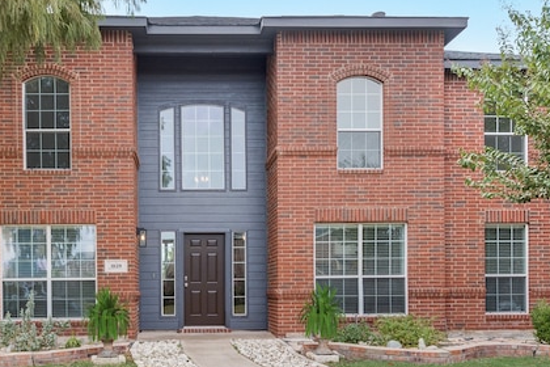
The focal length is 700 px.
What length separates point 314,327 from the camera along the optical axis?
1068cm

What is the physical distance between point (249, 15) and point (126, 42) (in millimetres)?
2519

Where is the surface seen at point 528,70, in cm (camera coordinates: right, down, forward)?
(311, -139, 873)

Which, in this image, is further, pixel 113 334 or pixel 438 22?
pixel 438 22

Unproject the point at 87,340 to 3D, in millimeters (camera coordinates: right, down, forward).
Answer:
(-3227, 2688, 11801)

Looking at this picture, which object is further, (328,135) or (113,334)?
(328,135)

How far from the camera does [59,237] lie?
1221cm

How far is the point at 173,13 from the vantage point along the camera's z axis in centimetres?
1347

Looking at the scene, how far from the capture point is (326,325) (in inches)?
419

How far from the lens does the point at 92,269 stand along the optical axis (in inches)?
480

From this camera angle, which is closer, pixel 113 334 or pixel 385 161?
pixel 113 334

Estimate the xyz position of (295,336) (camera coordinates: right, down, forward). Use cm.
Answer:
(35, 268, 1226)

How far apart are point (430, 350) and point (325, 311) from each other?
5.38 ft

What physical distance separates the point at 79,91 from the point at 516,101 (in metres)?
7.35

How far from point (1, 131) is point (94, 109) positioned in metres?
1.66

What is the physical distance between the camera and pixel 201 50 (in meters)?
12.8

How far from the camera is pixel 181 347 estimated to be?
1140 cm

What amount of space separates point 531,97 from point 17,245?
8690 millimetres

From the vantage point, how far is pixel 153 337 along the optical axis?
12658mm

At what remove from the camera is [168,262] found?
13527 mm

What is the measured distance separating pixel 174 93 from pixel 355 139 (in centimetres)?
366
